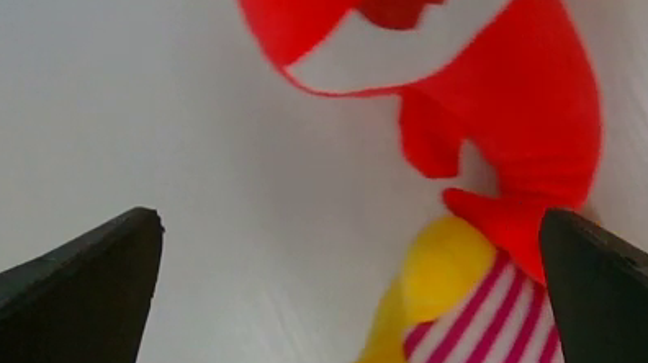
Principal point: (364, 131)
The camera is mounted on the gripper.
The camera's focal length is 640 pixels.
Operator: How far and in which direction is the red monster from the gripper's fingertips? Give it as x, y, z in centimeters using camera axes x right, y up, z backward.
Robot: (4.4, 5.1, -8.7)
